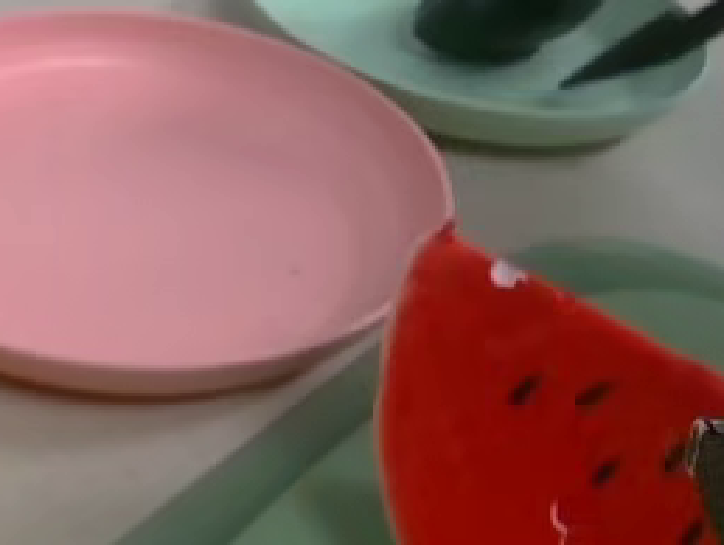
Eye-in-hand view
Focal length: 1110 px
Looking through the camera, the point at (427, 498) is about 208 mm away.
Seen from the camera, the point at (380, 464) lies at a depth of 214 mm.
Checking the point at (565, 169) against the point at (35, 540), the one with less depth is the point at (35, 540).
The range from the camera to the point at (635, 195) is 396 mm.
From the viewpoint of this photo, the point at (540, 7) is 432 mm away.
From the lens, the point at (206, 88) is about 396 mm away.
